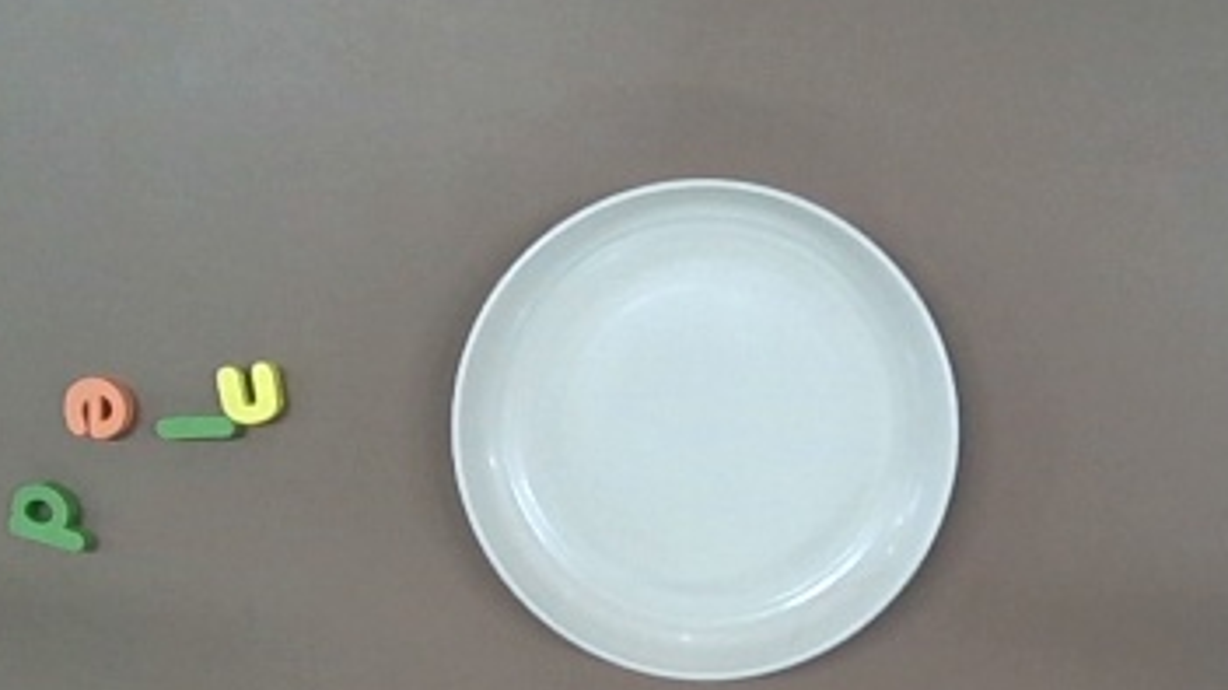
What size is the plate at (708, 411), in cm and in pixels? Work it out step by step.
Real span ≈ 19.9 cm
Opposite edges: (453, 429), (956, 429)
Span in pixels = 956 - 453 = 503 px
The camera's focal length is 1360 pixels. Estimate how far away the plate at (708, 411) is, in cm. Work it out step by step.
Distance = focal length × real span / span in pixels = 1360 × 19.9 / 503 = 53.8 cm
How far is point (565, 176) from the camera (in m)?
0.541
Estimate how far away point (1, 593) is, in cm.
57.6
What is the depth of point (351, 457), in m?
0.563
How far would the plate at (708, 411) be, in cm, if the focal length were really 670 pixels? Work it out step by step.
Distance = focal length × real span / span in pixels = 670 × 19.9 / 503 = 26.5 cm
